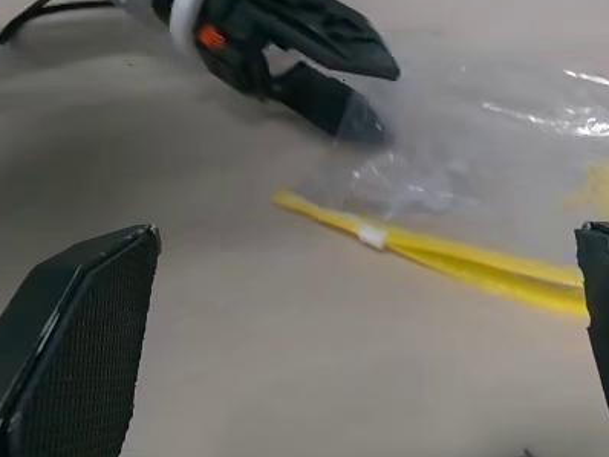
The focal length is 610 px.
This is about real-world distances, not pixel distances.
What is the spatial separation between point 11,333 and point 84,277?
0.01 m

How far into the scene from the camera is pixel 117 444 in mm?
82

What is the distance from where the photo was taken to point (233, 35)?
294 mm

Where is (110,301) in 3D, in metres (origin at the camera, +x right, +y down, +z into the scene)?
(-0.026, 0.010, 0.081)

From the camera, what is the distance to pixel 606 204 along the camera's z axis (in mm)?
291

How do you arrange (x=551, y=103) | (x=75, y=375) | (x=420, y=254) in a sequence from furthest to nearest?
(x=551, y=103) → (x=420, y=254) → (x=75, y=375)

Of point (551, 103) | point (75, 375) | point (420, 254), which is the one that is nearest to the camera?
point (75, 375)

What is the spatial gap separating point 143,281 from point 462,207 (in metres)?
0.22

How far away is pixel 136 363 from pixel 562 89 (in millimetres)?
341

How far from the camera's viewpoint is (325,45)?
0.889ft

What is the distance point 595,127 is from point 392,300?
17.7 cm

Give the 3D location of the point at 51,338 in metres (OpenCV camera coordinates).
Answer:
(-0.027, 0.012, 0.066)

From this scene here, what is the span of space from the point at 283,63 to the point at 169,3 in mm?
74

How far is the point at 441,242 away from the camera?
0.874 ft

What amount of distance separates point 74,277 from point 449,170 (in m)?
0.25

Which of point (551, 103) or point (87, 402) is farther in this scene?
point (551, 103)

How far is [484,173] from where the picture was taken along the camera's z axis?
30.2 centimetres

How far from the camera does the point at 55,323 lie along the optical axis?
0.07m

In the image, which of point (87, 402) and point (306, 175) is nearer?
point (87, 402)

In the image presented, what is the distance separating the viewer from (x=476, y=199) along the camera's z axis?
11.37 inches

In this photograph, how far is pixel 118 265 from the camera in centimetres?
8.4

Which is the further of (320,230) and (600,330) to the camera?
(320,230)

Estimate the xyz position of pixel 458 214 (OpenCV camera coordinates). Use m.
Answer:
(0.073, -0.007, 0.282)
